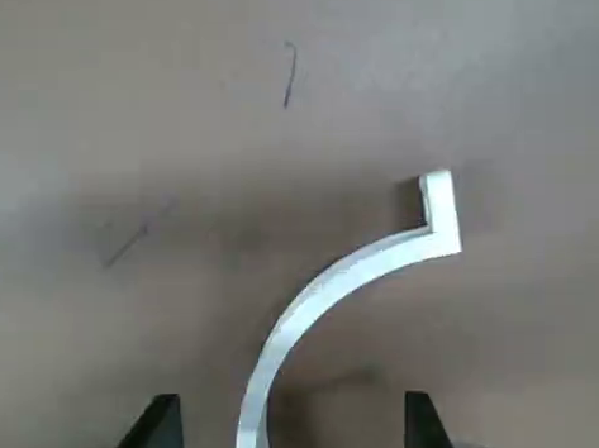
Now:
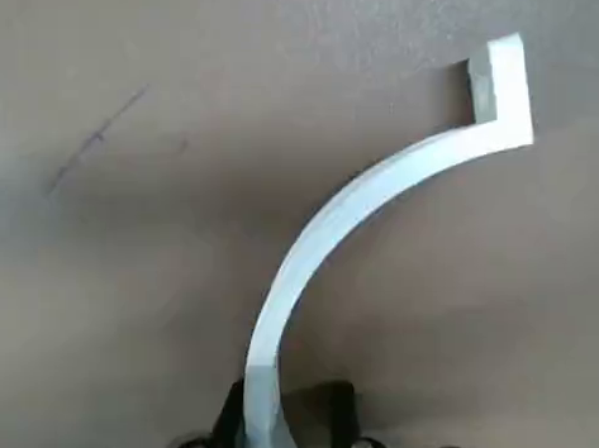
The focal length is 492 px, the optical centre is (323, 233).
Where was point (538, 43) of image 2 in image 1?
[471, 168]
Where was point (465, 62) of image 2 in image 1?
[417, 178]
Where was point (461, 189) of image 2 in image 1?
[414, 269]
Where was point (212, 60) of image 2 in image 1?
[234, 169]
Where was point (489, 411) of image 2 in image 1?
out of view
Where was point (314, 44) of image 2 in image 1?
[309, 162]
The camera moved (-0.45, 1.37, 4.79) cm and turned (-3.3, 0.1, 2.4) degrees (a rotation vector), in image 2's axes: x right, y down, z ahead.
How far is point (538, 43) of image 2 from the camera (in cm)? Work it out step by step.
Match in image 1: (471, 168)
Lens distortion: small
Without the rotation = (471, 168) rotated by (3.3, -0.1, -2.4) degrees = (468, 133)
Disparity in y = 133 − 43 = 90 px
Pixels from centre = 133 − 233 = -100 px
Depth = (focal length × move down − pixels from centre × move ahead) / disparity = (492 × 1.37 − (-100) × 4.79) / 90 = (674.04 − (-479)) / 90 = 1153.04 / 90 = 12.8 cm
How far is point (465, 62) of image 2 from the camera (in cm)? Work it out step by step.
Match in image 1: (417, 178)
Lens distortion: small
Without the rotation = (417, 178) rotated by (3.3, -0.1, -2.4) degrees = (414, 145)
Disparity in y = 145 − 62 = 83 px
Pixels from centre = 145 − 233 = -88 px
Depth = (focal length × move down − pixels from centre × move ahead) / disparity = (492 × 1.37 − (-88) × 4.79) / 83 = (674.04 − (-421.52)) / 83 = 1095.56 / 83 = 13.2 cm
